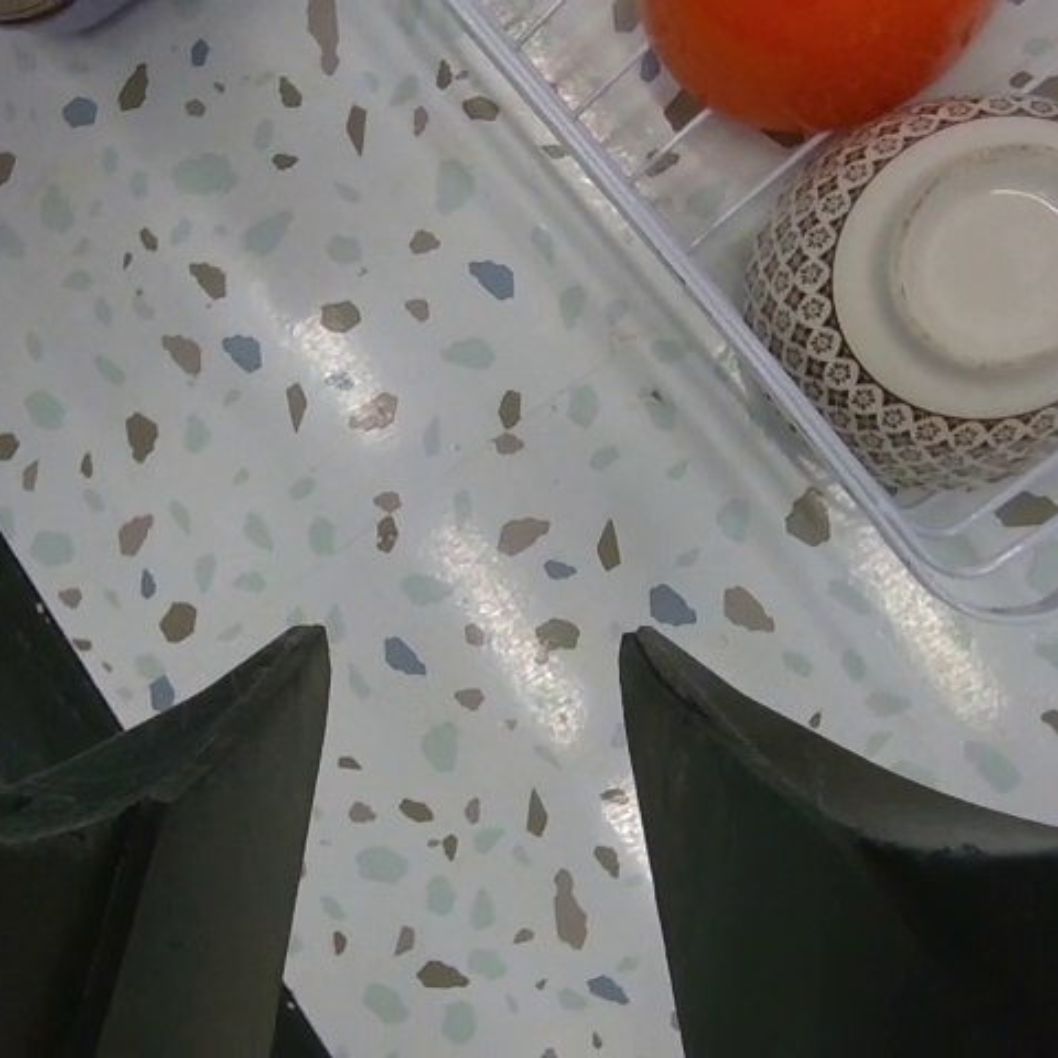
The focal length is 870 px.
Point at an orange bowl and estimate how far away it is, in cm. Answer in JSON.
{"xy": [781, 65], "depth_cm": 24.0}
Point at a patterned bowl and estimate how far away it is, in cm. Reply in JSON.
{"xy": [957, 276], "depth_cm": 21.0}
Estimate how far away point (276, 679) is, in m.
0.117
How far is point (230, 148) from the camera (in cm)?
33.6
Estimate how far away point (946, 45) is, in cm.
24.1
